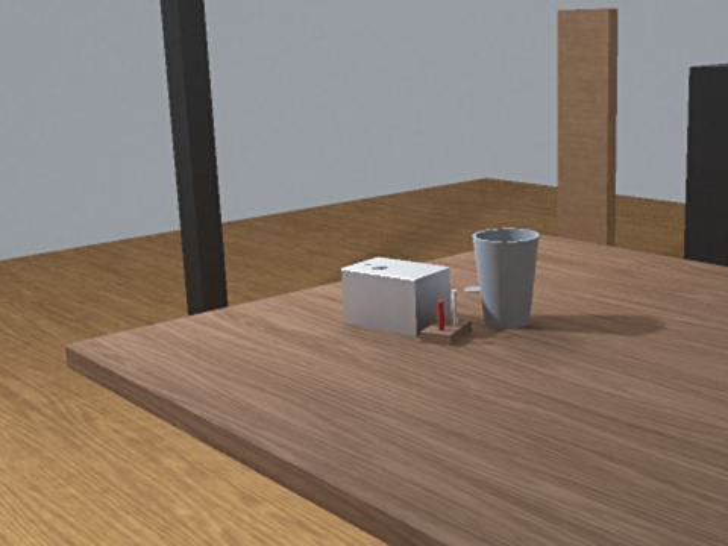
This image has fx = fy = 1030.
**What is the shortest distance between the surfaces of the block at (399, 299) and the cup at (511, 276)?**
33 millimetres

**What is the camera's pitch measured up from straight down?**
76 degrees

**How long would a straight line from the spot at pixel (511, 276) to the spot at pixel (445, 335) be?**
109 millimetres

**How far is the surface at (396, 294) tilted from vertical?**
0 degrees

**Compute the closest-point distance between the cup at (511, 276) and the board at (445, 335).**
26 millimetres

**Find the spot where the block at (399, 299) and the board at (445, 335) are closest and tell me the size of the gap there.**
7 millimetres

